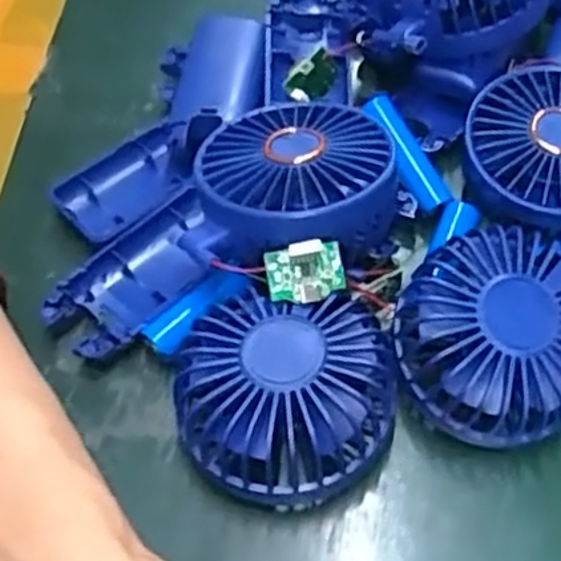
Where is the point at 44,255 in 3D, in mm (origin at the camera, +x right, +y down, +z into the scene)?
(-108, -13, 422)

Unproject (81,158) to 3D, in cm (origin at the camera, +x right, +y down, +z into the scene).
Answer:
(-10.0, -6.3, 45.3)

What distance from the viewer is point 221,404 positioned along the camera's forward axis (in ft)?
1.09

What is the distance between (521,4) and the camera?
0.42m

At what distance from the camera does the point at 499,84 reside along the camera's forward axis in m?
0.41

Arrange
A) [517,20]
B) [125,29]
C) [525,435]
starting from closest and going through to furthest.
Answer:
[525,435], [517,20], [125,29]

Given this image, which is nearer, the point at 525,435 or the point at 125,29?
the point at 525,435

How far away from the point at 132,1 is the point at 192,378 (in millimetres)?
287

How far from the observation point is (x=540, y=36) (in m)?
0.49

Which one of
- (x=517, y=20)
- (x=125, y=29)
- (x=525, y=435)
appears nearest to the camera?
(x=525, y=435)

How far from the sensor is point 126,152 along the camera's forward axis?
1.475 feet

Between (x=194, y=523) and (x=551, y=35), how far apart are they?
1.094 feet

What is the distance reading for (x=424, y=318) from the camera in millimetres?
337

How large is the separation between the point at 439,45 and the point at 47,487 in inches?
11.06

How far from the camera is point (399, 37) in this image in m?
0.42

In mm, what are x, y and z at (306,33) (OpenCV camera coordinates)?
(14, -138, 476)

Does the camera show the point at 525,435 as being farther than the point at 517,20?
No

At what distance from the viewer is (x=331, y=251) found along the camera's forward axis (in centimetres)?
35.1

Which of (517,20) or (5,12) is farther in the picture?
(5,12)

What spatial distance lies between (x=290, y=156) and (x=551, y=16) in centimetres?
22.2

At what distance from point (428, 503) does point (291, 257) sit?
0.11m

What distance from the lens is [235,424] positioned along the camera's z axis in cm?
33.3
